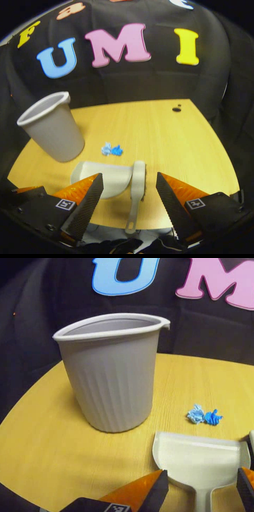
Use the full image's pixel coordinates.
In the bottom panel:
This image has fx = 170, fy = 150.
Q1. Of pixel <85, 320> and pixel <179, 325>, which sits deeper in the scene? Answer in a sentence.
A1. Pixel <179, 325> is further.

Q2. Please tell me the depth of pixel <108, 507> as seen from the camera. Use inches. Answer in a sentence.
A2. The camera is 2.8 in from pixel <108, 507>.

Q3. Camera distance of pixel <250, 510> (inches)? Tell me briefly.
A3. Approximately 2.2 in.

